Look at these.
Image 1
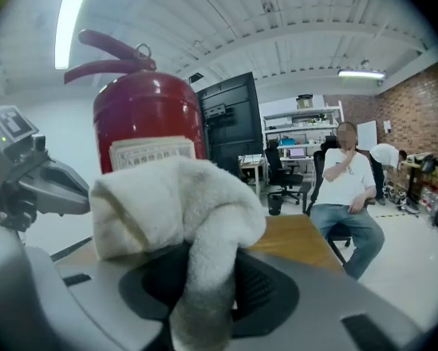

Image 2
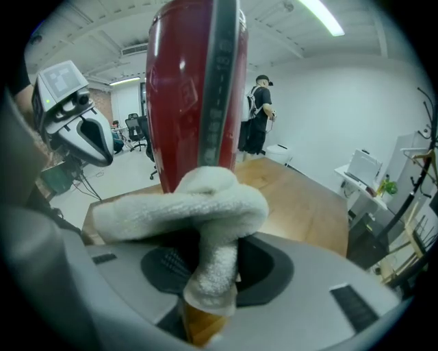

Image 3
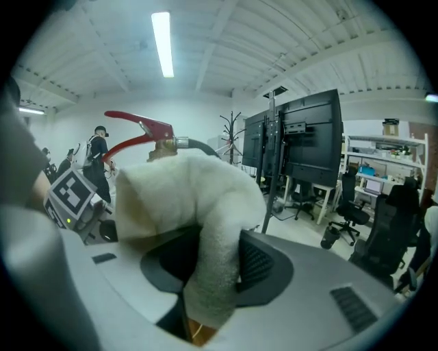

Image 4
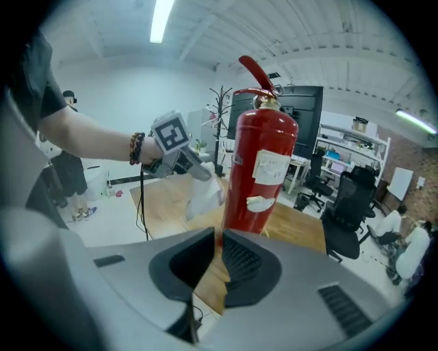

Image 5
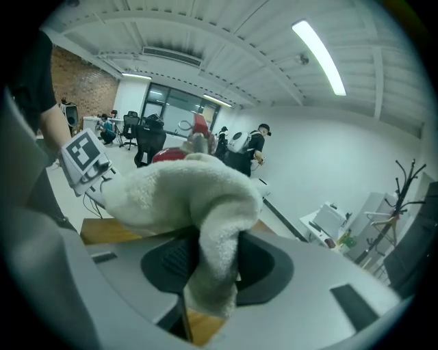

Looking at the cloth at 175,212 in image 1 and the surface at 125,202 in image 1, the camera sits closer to the surface at 125,202 in image 1.
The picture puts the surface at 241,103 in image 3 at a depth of 2284 millimetres.
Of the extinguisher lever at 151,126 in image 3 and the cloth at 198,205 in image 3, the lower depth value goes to the cloth.
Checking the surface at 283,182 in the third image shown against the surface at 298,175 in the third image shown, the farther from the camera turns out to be the surface at 283,182 in the third image shown.
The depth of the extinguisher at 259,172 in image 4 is 171 millimetres.
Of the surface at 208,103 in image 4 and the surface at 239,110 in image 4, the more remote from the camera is the surface at 208,103 in image 4.
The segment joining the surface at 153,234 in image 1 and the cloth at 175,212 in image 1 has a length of 23 millimetres.
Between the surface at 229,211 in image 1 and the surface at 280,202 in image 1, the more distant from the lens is the surface at 280,202 in image 1.
